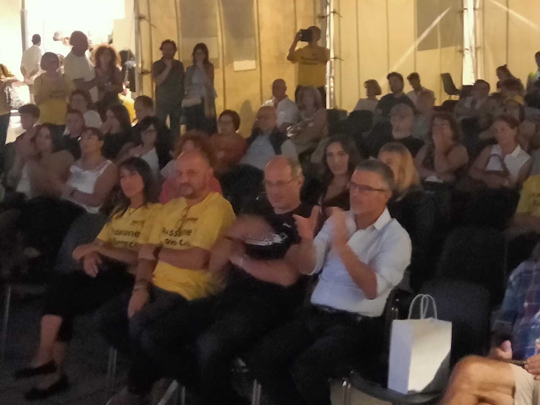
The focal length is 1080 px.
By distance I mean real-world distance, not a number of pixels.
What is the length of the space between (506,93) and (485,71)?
4845 millimetres

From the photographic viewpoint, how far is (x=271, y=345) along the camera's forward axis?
4.08 m

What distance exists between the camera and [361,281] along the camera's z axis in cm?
403

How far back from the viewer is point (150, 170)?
202 inches

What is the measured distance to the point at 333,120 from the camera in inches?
355

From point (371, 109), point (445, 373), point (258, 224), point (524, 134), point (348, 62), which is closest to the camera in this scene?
point (445, 373)

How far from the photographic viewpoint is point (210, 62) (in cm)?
1121

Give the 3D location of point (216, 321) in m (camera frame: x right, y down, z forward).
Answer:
(-0.21, 0.48, 4.35)

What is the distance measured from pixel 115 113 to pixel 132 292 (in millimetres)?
3623

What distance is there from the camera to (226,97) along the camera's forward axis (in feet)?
41.0

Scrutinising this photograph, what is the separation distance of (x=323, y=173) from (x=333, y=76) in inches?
240

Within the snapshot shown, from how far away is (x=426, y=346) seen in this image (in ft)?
11.6

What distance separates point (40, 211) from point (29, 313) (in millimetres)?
947

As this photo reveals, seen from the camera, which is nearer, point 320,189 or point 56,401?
point 56,401

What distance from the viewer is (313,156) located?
25.2 feet

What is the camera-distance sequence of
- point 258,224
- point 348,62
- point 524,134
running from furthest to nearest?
point 348,62
point 524,134
point 258,224

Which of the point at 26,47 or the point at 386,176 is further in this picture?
the point at 26,47

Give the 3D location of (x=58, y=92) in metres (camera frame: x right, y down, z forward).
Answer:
(-2.03, -1.06, 10.30)

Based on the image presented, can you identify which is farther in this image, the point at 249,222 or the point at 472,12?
the point at 472,12

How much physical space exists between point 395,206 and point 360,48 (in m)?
8.11

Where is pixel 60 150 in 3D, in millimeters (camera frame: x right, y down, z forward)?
(-1310, -326, 6688)

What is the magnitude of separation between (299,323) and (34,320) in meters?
2.50

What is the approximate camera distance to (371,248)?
417 centimetres
